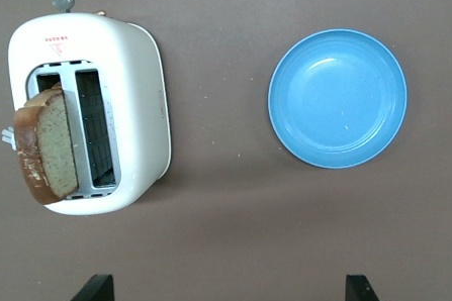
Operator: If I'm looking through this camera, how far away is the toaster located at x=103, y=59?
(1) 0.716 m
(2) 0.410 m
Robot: (2) 0.410 m
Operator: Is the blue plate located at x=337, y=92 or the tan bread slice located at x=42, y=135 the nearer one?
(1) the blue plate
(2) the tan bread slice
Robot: (2) the tan bread slice
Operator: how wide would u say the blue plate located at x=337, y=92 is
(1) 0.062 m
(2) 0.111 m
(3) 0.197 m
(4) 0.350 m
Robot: (3) 0.197 m
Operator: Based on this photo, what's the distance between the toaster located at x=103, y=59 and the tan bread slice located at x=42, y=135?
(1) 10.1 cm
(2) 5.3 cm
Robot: (1) 10.1 cm
